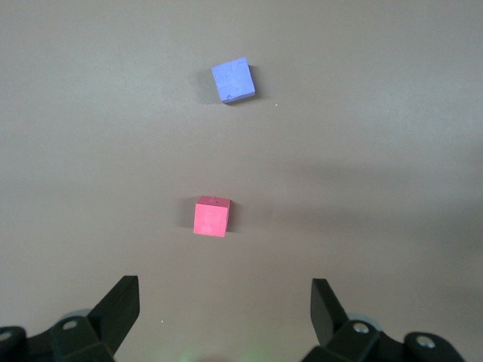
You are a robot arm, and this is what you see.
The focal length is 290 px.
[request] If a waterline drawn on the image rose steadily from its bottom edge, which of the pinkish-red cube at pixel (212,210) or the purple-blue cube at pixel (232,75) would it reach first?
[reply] the pinkish-red cube
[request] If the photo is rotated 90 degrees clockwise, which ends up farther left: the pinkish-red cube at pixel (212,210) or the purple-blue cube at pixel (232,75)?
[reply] the pinkish-red cube
